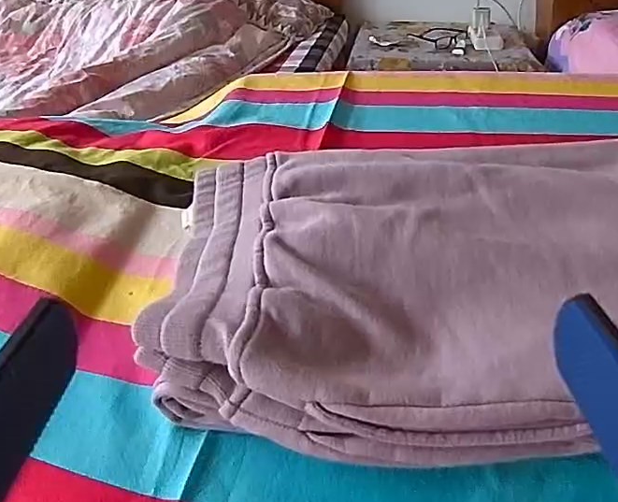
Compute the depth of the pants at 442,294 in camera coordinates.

29.3 centimeters.

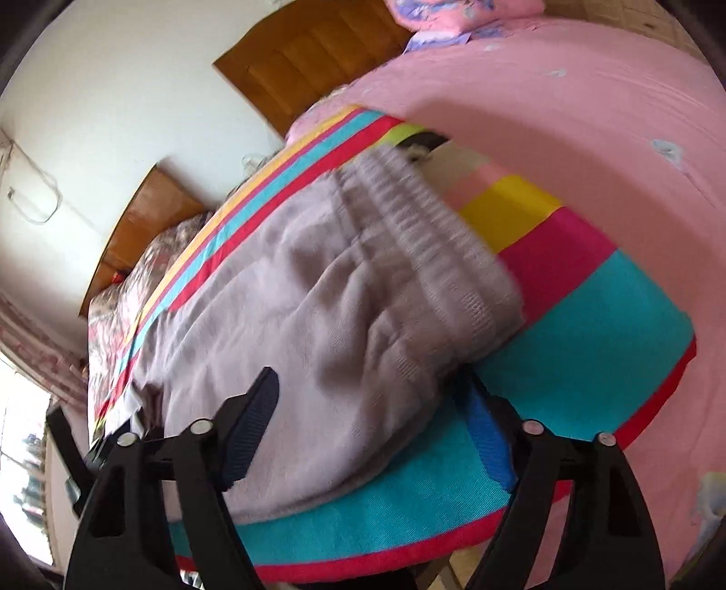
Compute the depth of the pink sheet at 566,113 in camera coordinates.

27.9 centimeters.

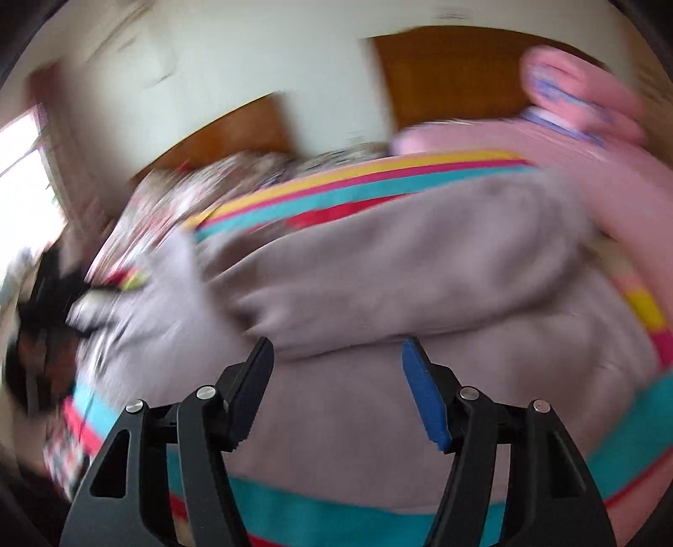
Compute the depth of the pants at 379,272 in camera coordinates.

21.5 centimeters.

